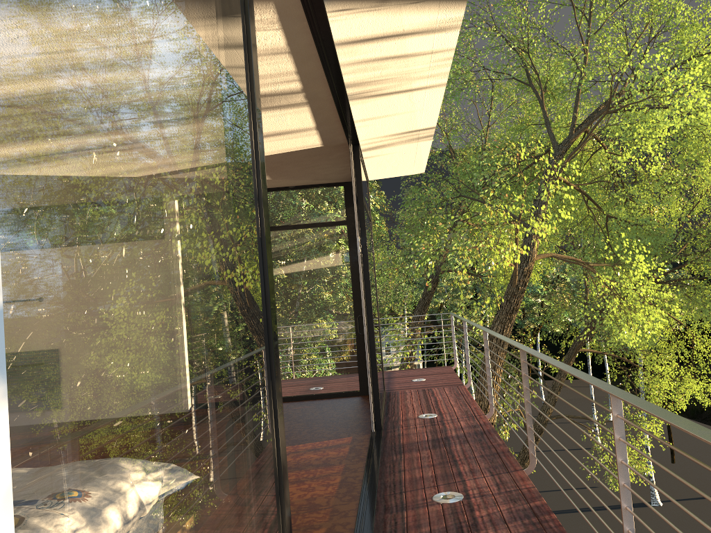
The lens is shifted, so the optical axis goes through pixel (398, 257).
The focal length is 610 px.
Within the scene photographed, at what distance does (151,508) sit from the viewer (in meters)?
0.52

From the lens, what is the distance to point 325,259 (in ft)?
23.4

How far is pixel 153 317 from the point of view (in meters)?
0.56

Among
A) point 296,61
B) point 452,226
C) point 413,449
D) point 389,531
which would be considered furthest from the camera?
point 452,226

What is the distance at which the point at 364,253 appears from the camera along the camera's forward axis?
5.33 m

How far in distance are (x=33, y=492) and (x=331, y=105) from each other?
4014mm

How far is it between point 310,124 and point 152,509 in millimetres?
4182

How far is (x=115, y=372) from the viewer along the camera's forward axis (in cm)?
48

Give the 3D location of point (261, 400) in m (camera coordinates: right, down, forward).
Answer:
(-0.21, 0.22, 0.96)

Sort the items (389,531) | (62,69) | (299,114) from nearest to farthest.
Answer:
(62,69)
(389,531)
(299,114)

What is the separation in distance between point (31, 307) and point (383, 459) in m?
4.21

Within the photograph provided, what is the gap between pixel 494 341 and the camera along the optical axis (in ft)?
32.7

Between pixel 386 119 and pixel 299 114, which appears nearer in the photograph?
pixel 299 114

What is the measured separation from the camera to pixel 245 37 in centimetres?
106

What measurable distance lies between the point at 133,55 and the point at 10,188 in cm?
25

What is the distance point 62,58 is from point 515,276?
9.97 m

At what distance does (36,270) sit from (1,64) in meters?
0.13

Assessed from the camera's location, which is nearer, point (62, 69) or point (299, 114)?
point (62, 69)

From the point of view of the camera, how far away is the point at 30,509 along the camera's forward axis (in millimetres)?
360

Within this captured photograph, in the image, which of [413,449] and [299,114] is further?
[413,449]

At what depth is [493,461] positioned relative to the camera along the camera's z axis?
161 inches

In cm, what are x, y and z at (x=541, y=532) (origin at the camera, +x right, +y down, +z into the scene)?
(67, 130, 289)

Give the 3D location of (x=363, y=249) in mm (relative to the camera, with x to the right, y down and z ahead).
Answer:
(-303, -68, 5327)
